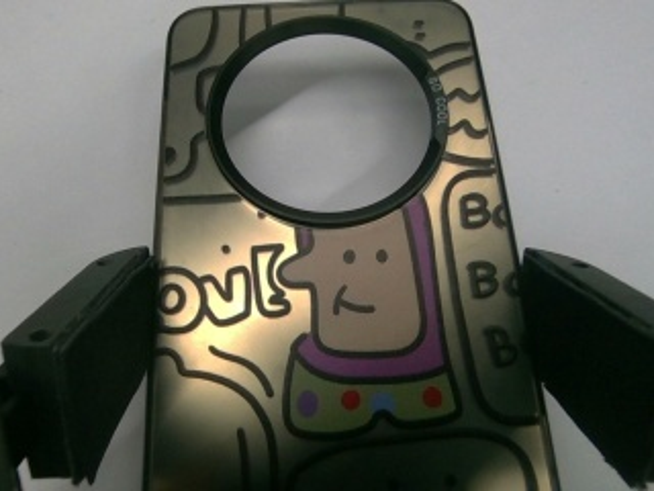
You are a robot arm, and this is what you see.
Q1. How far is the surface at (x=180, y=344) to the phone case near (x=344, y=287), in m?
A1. About 0.033 m apart.

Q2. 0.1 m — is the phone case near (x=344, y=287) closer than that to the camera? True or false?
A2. true

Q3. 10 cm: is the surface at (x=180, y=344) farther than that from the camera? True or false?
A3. false

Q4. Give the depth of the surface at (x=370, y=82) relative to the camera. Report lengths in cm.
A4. Roughly 12.8 cm from the viewpoint.

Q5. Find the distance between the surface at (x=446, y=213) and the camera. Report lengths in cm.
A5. Around 8.8 cm.

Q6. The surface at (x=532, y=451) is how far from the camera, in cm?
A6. Approximately 8.2 cm.

